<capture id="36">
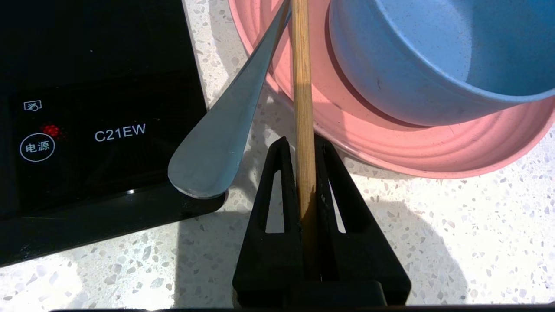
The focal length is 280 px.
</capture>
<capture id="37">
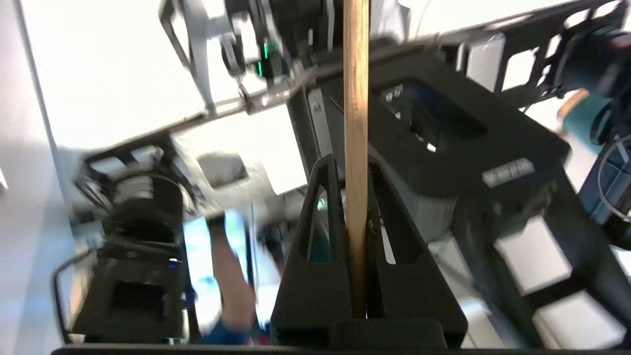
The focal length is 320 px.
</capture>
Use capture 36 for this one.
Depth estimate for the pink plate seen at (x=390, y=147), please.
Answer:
The depth is 14.4 centimeters.
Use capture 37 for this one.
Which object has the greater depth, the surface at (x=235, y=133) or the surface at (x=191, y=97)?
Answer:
The surface at (x=191, y=97), I'd say.
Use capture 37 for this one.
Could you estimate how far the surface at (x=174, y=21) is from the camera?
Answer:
Maybe 64.1 centimeters.
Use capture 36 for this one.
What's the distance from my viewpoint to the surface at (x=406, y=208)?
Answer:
Somewhere near 15.1 centimeters.
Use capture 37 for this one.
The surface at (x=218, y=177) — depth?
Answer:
45.5 centimeters.
